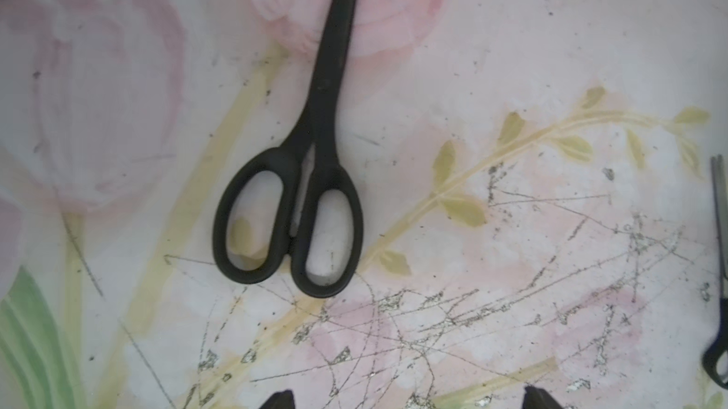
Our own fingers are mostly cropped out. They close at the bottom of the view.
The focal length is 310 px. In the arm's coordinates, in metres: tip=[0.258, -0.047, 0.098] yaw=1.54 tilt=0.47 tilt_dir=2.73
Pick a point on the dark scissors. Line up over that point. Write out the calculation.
Dark scissors: at (279, 160)
Going straight down, the gripper lands at: (382, 321)
Offset right in the image ≈ -0.051 m
Offset up in the image ≈ 0.081 m
Image right, in the arm's axes = (cos(yaw), sin(yaw)) = (cos(1.54), sin(1.54)) = (0.031, 1.000)
Image up, in the arm's axes = (-sin(yaw), cos(yaw)) = (-1.000, 0.031)
Move = offset right × image right + offset up × image up = -0.051 × (0.031, 1.000) + 0.081 × (-1.000, 0.031) = (-0.083, -0.048) m
Target = tip + move = (0.258, -0.047) + (-0.083, -0.048) = (0.175, -0.095) m
Distance to move = √((-0.083)² + (-0.048)²) = 0.096 m
Lined up to begin with (within 0.02 m)? 0.096 ≥ 0.02, so no
